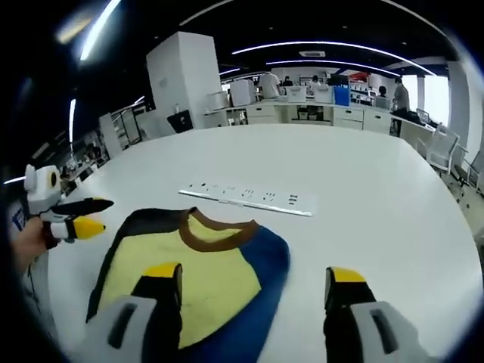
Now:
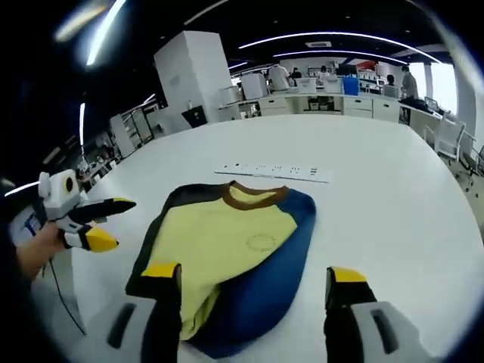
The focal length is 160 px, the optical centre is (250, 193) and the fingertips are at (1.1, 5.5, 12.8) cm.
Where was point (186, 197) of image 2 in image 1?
[140, 225]
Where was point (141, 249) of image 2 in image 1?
[98, 279]
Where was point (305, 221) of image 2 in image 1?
[272, 281]
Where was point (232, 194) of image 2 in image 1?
[190, 227]
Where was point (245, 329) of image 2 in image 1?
out of view
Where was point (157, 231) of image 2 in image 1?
[109, 265]
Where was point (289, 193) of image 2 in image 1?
[257, 232]
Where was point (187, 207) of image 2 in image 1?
[141, 238]
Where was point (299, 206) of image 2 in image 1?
[268, 252]
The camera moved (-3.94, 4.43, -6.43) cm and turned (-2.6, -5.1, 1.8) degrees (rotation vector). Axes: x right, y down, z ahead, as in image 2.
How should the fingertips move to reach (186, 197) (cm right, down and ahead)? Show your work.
Same point in image 1: (140, 225)
Lens distortion: too large to triangulate
Estimated depth ≈ 32.6 cm
Right of the camera ≈ -13.9 cm
Down from the camera ≈ 0.7 cm
From the fingertips = (right, down, depth) - fingertips = (-13.9, 0.7, 32.6) - (1.1, 5.5, 12.8) = (-15.0, -4.8, 19.8) cm
Between the fingers? no
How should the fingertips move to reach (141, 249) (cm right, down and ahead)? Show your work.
Same point in image 1: (98, 279)
Lens distortion: too large to triangulate
Estimated depth ≈ 24.3 cm
Right of the camera ≈ -21.1 cm
Down from the camera ≈ 10.7 cm
From the fingertips = (right, down, depth) - fingertips = (-21.1, 10.7, 24.3) - (1.1, 5.5, 12.8) = (-22.2, 5.2, 11.5) cm
Between the fingers? no
